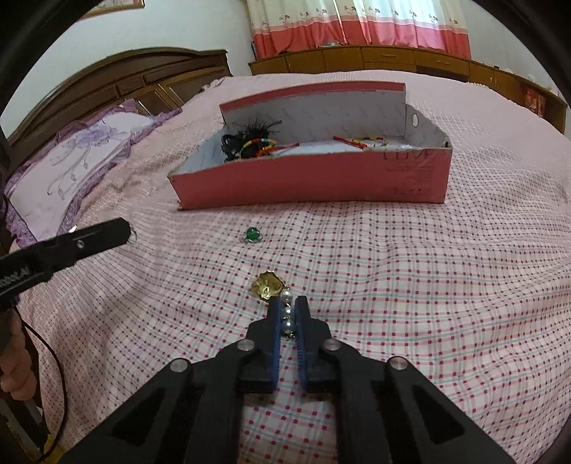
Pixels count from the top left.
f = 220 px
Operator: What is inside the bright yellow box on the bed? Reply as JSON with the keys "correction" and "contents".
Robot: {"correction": "The box on the bed is red and grey, not bright yellow.", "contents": "a dark bundle and some thin red and yellow items"}
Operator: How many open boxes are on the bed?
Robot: One open box.
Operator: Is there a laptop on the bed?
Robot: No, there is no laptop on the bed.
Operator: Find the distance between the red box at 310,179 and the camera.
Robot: Looks like 0.170 m.
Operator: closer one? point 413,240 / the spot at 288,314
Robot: The spot at 288,314 is the nearer one.
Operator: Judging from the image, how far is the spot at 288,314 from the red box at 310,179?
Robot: Around 0.109 m.
